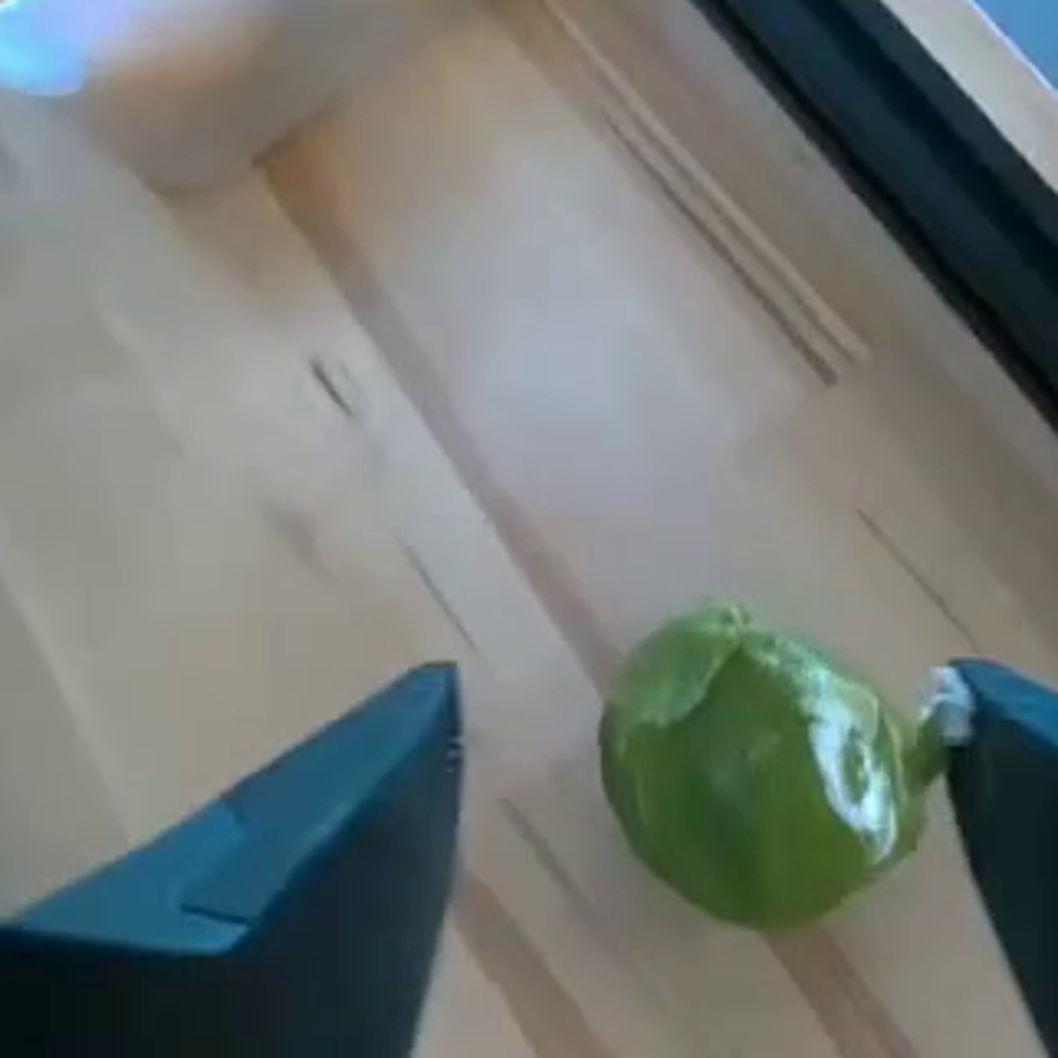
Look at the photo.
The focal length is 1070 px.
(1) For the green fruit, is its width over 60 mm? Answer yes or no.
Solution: No.
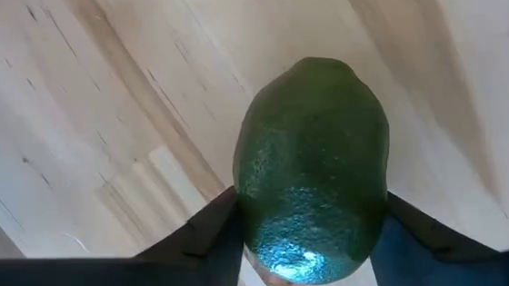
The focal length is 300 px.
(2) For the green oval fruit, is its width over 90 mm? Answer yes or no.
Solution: No.
